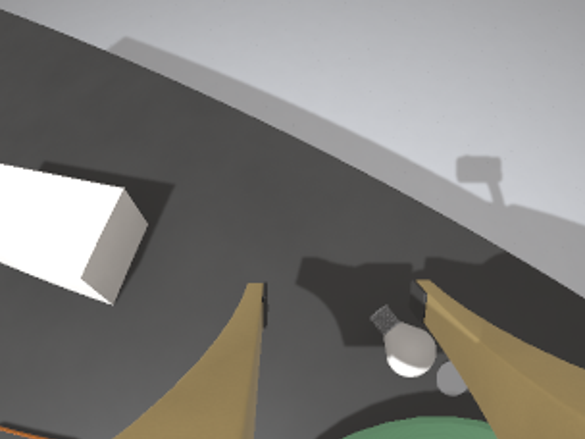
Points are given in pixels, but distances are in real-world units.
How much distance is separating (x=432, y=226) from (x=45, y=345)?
0.249 meters

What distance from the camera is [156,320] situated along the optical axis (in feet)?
0.722

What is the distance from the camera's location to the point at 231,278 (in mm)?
232

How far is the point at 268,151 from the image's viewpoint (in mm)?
278

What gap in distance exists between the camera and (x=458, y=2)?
1.555 m

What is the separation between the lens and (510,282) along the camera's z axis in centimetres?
22.0

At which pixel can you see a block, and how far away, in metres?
(54, 228), 0.204 metres

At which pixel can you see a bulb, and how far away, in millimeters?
(405,345), 183 millimeters

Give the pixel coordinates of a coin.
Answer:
[449, 380]

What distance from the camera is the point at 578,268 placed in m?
0.910

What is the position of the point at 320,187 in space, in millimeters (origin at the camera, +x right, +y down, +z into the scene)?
(18, -20, 260)

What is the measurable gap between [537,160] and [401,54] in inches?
23.73

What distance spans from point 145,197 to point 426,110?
1.122 m

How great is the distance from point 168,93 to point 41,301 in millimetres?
189

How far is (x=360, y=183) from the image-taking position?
0.854 ft

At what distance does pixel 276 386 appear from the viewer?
0.200 m

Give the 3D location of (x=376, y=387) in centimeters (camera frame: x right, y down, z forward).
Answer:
(4.3, 8.6, 19.6)
